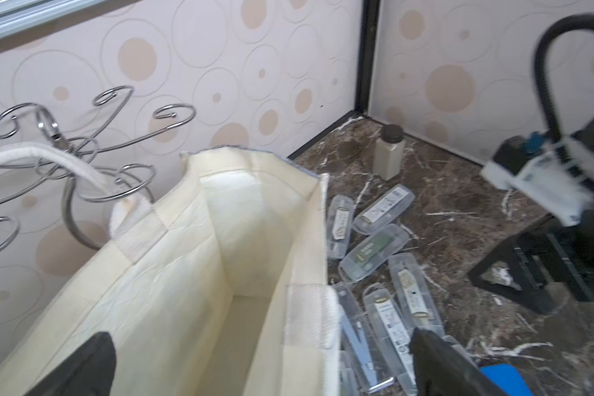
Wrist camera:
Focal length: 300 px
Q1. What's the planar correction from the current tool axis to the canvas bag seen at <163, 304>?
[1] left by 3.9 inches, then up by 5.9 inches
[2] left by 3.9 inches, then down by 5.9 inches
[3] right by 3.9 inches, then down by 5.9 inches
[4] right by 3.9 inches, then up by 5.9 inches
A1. 2

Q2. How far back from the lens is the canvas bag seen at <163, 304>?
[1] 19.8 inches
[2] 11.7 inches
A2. 2

